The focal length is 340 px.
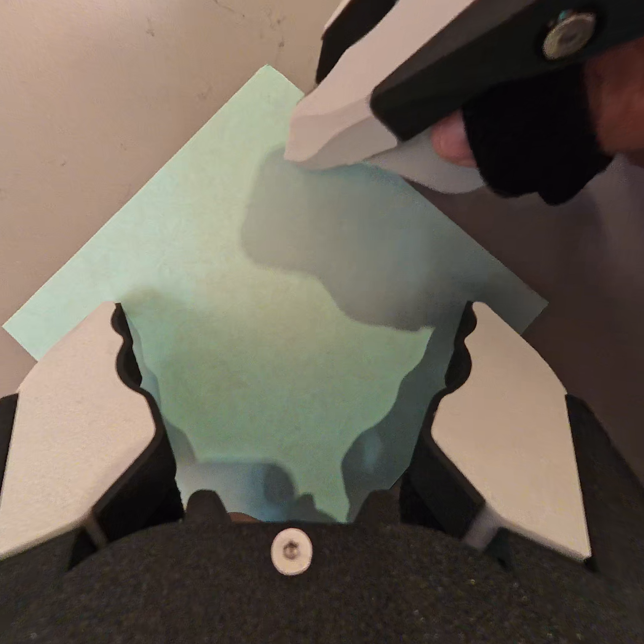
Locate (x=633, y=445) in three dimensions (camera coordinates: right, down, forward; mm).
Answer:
(119, 47, 141)

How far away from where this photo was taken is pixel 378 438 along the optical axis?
134mm

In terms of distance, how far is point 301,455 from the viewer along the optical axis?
0.429 ft

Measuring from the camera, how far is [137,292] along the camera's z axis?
13.0 cm

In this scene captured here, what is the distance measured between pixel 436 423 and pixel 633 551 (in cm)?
3.3

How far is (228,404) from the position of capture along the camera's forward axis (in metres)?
0.13

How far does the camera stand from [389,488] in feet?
0.43

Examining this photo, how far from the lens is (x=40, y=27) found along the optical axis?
0.14 metres

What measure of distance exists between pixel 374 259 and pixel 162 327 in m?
0.09

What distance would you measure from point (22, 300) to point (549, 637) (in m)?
0.17

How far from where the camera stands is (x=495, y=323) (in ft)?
0.35

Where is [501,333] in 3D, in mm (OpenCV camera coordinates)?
(52, 3, 104)

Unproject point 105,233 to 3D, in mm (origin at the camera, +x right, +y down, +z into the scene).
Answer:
(-89, -36, 131)

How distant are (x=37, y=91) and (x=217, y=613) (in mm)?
195

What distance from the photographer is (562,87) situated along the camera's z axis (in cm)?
6.9

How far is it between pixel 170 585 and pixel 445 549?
0.04 meters

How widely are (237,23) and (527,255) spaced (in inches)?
6.21

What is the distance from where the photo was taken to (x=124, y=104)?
13.6cm
